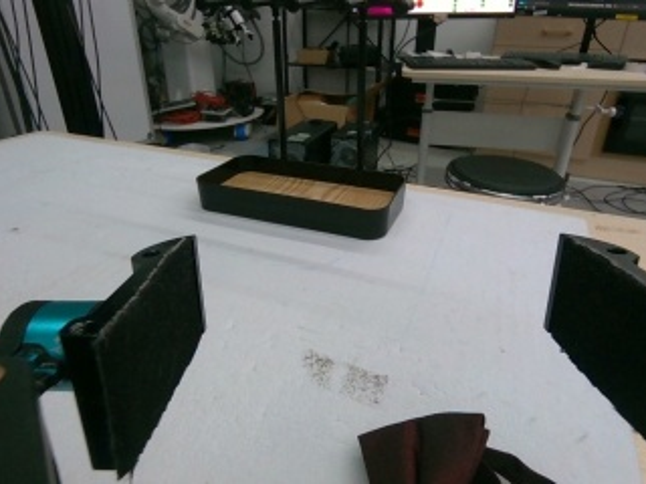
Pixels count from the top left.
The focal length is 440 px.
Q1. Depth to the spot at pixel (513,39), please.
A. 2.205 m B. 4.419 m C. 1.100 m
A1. A

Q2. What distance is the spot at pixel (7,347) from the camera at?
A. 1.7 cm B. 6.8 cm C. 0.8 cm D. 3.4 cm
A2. B

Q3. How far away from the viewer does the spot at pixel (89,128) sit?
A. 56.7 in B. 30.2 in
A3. A

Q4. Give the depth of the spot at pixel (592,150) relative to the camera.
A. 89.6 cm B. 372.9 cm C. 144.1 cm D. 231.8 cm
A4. D

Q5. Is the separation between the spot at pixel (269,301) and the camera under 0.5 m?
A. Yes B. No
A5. A

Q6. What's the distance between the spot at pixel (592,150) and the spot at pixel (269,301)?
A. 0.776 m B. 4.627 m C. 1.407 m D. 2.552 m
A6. D

